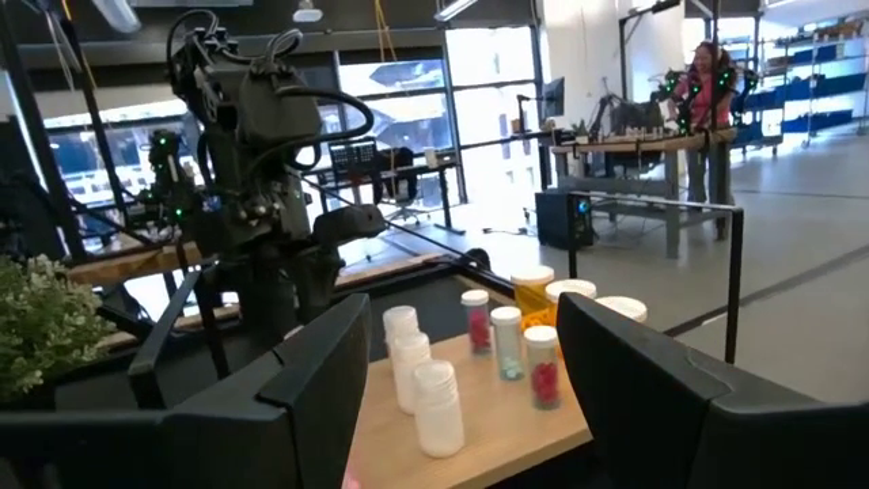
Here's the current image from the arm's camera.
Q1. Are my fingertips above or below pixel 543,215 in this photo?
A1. below

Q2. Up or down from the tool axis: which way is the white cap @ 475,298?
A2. down

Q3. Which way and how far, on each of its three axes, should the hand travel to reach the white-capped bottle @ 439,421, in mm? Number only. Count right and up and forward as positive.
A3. [-4, -182, 165]

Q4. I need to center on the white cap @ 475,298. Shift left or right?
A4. right

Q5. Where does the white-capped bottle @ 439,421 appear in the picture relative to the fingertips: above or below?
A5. below

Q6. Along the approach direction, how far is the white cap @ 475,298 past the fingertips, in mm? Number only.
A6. 310

